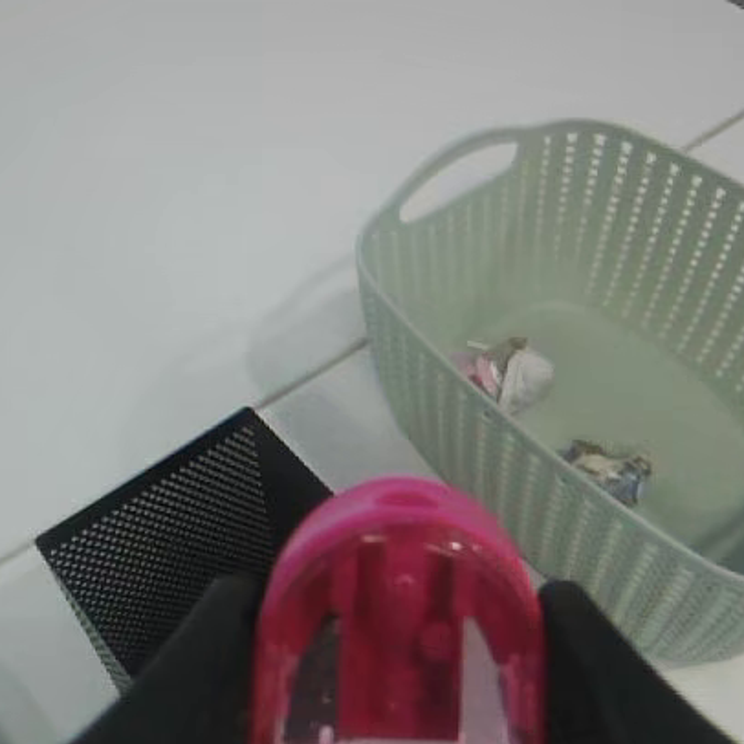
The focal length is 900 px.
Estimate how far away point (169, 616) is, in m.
0.308
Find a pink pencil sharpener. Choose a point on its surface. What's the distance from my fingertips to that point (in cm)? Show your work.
Where the fingertips would meet: pixel (397, 646), depth ≈ 12.0 cm
Pink pencil sharpener: pixel (398, 664), depth ≈ 10.8 cm
Ahead = object depth - fingertip depth = 10.8 - 12.0 = -1.2 cm
Right of the fingertips ≈ 0.0 cm
Down from the fingertips ≈ -0.1 cm
Distance = √(ahead² + right² + down²) = √((-1.2)² + 0.0² + (-0.1)²) = 1.2 cm
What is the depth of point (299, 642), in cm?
10.7
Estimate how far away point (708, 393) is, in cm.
41.4
